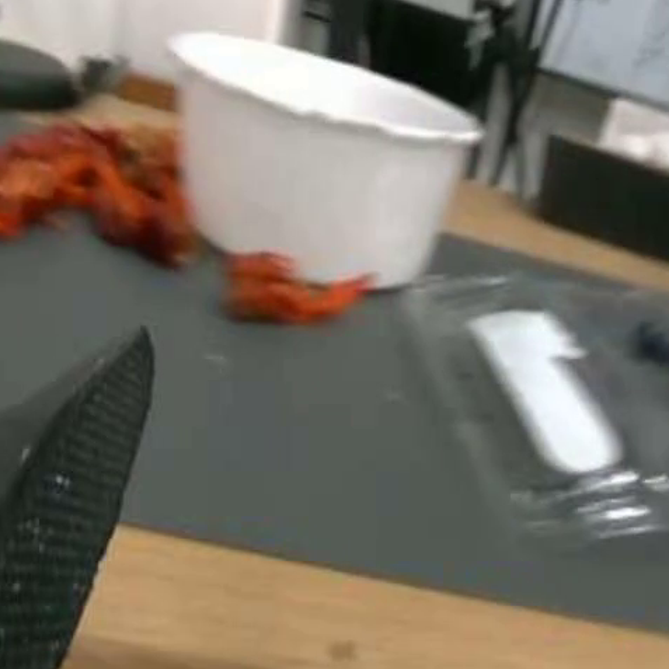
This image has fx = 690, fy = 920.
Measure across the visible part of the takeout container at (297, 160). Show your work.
Real size ≈ 18.2 cm
Opposite edges: (182, 122), (445, 211)
Size in pixels = √((445 - 182)² + (211 - 122)²) = 278 px
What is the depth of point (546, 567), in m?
0.274
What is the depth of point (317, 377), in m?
0.353
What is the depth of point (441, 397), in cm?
36.4
